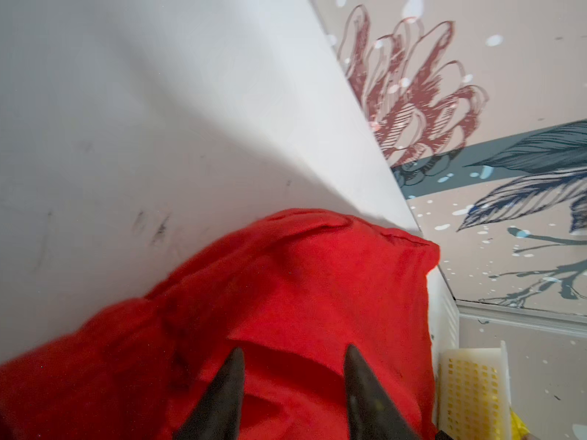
Which is further off, the perforated basket at (471, 384) or point (514, 83)?
That would be the perforated basket at (471, 384).
Compute the depth of point (9, 163) in camera coordinates.
Depth: 7.6 cm.
How far does point (150, 59) lie from the point of view of this shot?
Roughly 10.8 cm.
For this image, determine the depth of point (50, 296).
Maybe 8.2 cm.
